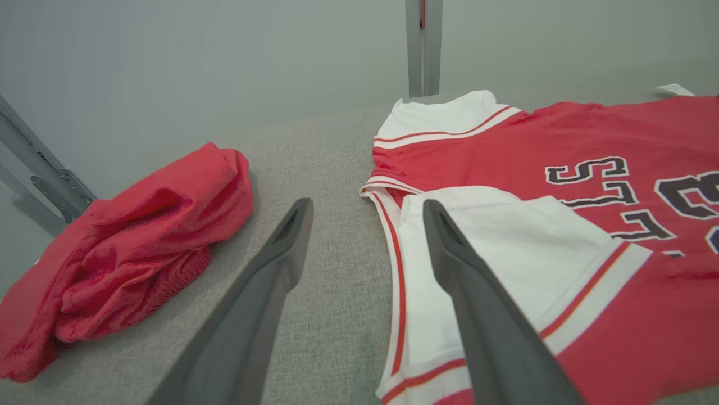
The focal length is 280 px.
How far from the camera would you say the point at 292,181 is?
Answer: 27.6 centimeters
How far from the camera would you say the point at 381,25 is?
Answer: 61.2 centimeters
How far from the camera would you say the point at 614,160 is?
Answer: 22.2 centimeters
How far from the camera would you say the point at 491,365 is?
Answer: 6.0 centimeters
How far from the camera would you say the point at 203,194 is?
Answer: 18.0 centimeters
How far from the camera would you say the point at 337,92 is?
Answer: 69.6 centimeters
